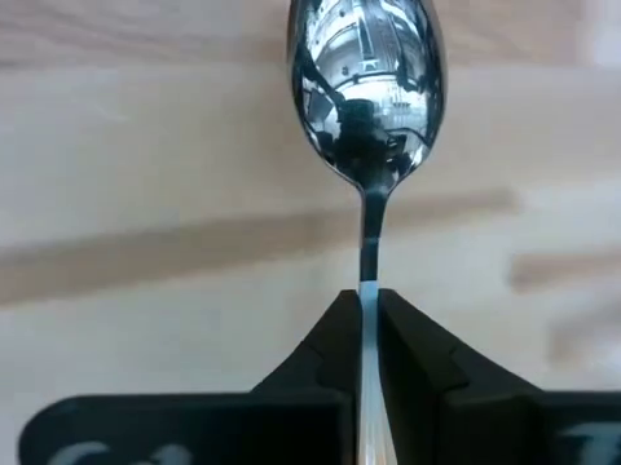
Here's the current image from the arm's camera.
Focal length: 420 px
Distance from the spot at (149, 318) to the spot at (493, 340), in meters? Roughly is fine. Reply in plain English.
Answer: It's about 0.14 meters.
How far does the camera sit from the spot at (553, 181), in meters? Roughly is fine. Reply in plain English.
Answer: Maybe 0.17 meters.
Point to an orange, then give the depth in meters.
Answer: I'd need a view that shows the orange, and this one doesn't.
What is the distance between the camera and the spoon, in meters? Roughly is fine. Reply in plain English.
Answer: About 0.09 meters.
